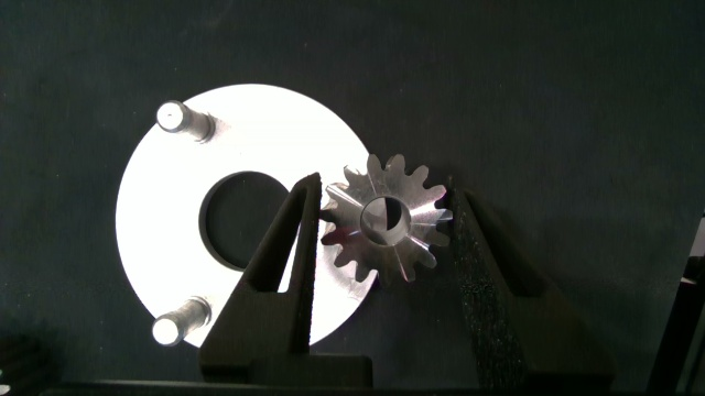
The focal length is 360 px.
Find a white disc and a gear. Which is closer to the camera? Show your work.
White disc: pixel (282, 138), depth ≈ 17.7 cm
Gear: pixel (386, 243), depth ≈ 12.7 cm
Comparison: 12.7 < 17.7
Closer to the camera: gear
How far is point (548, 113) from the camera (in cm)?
17.9
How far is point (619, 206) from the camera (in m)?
0.18
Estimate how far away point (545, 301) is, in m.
0.07
